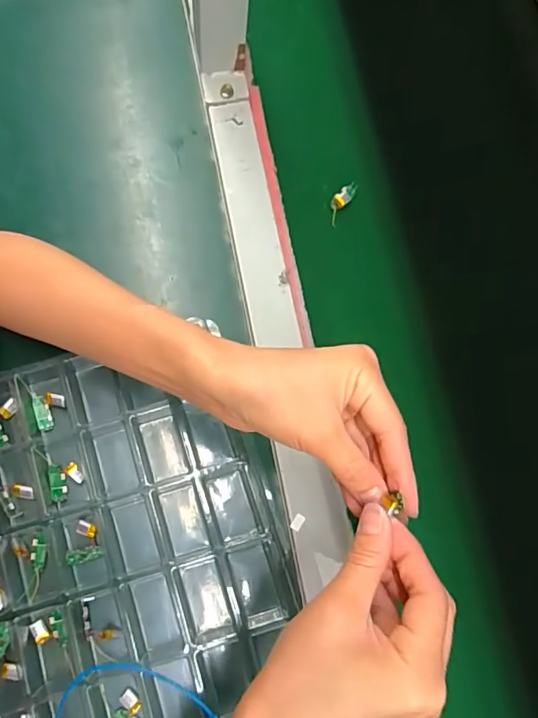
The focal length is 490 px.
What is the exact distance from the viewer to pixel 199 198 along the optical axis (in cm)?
45.0

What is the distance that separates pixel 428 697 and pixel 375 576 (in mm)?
54

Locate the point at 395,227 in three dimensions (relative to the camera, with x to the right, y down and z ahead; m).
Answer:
(0.147, -0.151, 0.640)

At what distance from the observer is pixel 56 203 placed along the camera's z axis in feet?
1.421

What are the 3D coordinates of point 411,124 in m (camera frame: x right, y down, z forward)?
(0.143, -0.237, 0.573)

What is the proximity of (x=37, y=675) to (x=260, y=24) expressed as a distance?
62.1 cm

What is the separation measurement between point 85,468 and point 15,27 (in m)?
0.427

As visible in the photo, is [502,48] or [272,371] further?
[502,48]

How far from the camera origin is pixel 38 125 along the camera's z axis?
462 millimetres

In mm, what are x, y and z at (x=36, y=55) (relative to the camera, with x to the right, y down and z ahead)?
(-221, -281, 486)

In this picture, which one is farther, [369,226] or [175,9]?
[369,226]

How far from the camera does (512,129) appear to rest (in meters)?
0.555

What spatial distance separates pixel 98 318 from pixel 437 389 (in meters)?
0.529

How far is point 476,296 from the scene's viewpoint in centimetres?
65.2

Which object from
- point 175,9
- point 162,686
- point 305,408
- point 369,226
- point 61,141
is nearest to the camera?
point 305,408

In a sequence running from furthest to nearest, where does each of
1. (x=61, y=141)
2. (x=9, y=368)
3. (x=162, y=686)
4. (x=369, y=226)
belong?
(x=369, y=226), (x=61, y=141), (x=9, y=368), (x=162, y=686)

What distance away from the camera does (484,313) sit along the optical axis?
2.159 ft

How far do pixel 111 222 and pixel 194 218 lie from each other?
0.235 feet

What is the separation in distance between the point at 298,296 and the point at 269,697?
1.018 ft

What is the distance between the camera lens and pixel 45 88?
476 millimetres

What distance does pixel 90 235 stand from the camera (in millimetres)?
427

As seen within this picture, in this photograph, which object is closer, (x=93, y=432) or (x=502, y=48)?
(x=93, y=432)

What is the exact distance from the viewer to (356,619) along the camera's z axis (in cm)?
22.4
